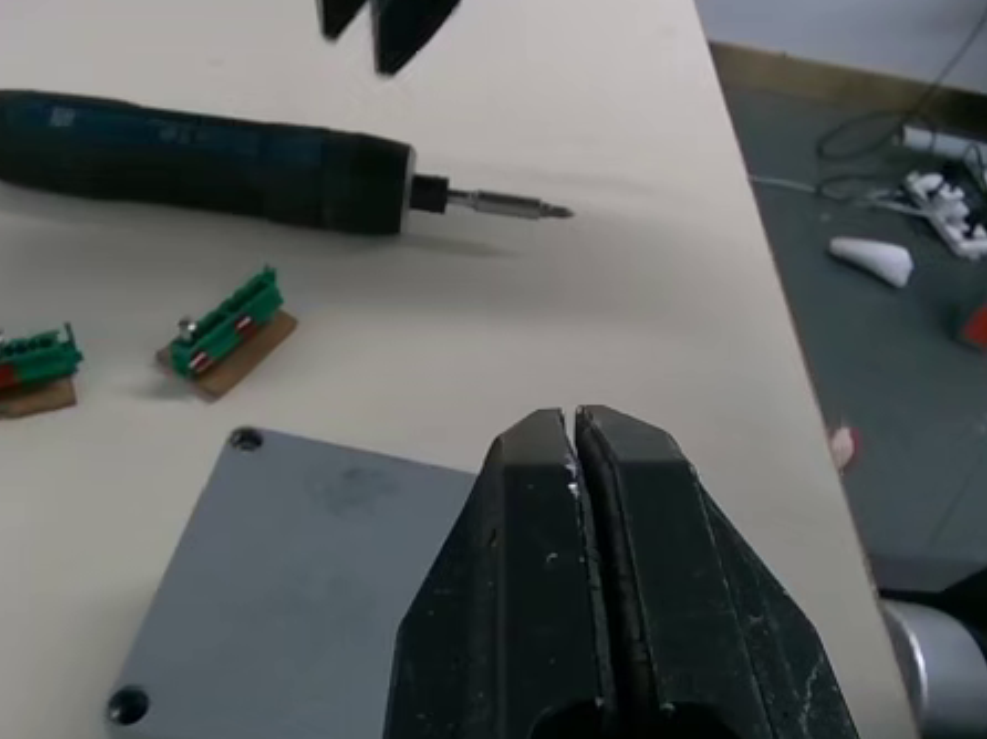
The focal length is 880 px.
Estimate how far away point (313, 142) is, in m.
0.332
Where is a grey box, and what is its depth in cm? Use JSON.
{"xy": [248, 700], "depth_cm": 16.7}
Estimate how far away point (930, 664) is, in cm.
37.0
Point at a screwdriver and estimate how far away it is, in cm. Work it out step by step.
Position in the image: (56, 142)
Opposite edges: (261, 214), (273, 124)
Size in pixels = sqrt((273 - 261)^2 + (214 - 124)^2) = 91 px
Actual size: about 3.4 cm
Depth = focal length * actual size / size in pixels = 880 * 3.4 / 91 = 32.9 cm
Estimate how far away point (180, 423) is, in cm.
27.4
